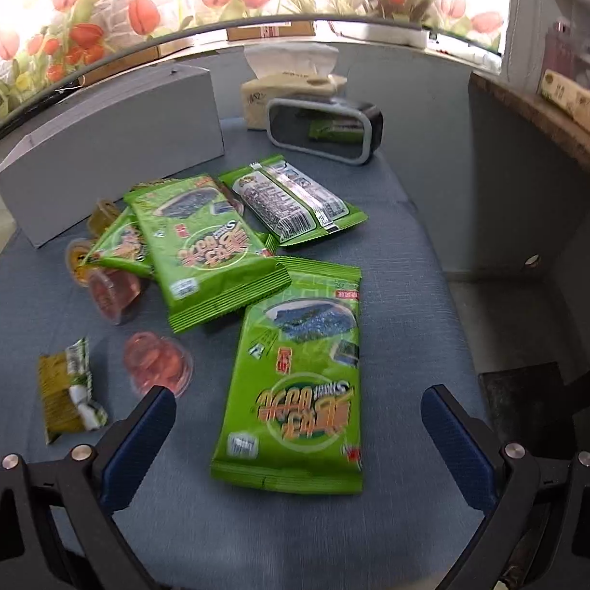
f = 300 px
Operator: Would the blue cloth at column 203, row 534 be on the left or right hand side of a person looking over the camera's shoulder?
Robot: left
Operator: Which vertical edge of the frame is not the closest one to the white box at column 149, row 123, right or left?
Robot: right
